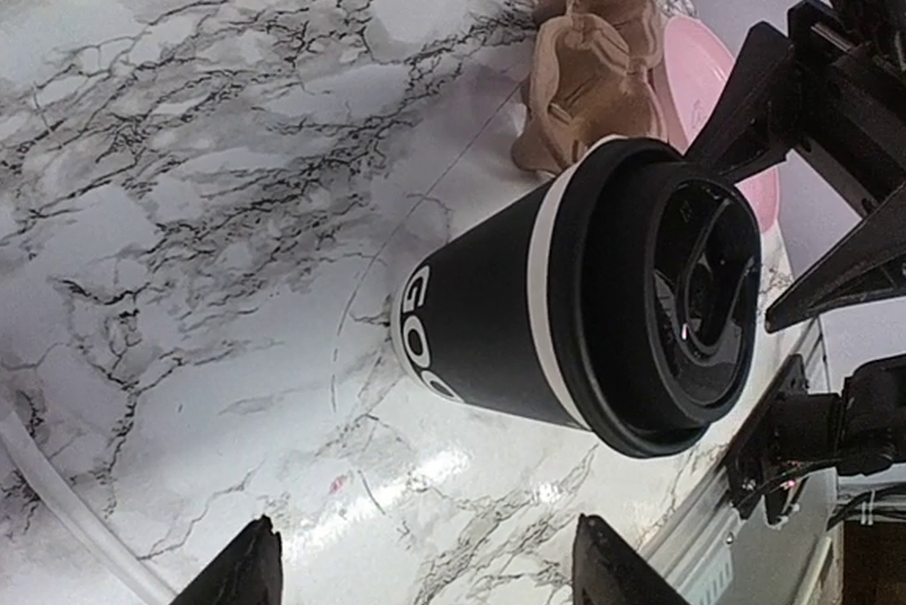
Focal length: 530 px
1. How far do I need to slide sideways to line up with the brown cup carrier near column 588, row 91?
The sideways correction needed to align the end effector with the brown cup carrier near column 588, row 91 is 9.4 centimetres to the right.
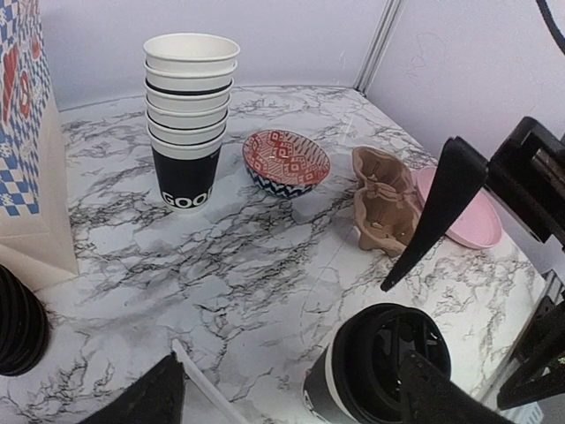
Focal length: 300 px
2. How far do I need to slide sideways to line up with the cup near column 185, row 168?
The sideways correction needed to align the end effector with the cup near column 185, row 168 is 10.6 centimetres to the left.
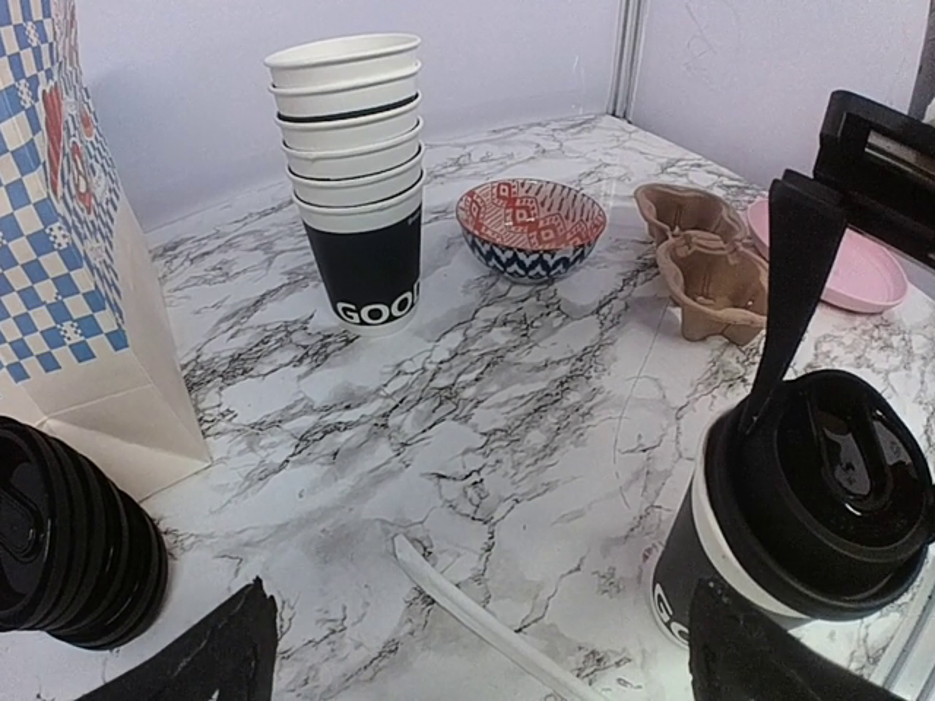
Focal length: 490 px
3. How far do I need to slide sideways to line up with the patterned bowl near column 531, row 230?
The sideways correction needed to align the end effector with the patterned bowl near column 531, row 230 is 4.5 centimetres to the right.
